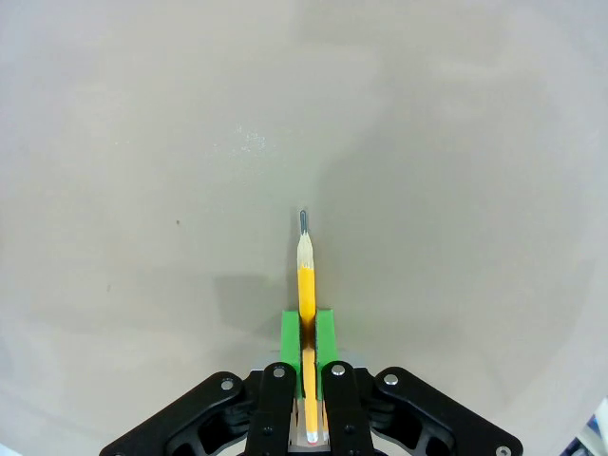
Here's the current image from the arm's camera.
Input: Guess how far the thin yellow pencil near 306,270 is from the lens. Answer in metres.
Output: Looks like 0.14m.
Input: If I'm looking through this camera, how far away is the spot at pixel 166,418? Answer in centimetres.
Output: The camera is 9cm from the spot at pixel 166,418.
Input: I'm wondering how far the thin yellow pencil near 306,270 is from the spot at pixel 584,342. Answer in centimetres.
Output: That's roughly 20cm.
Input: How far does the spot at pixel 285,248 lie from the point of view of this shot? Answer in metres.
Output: It's about 0.14m away.
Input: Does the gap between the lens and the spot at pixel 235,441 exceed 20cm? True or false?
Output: false
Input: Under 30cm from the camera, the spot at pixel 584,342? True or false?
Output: true
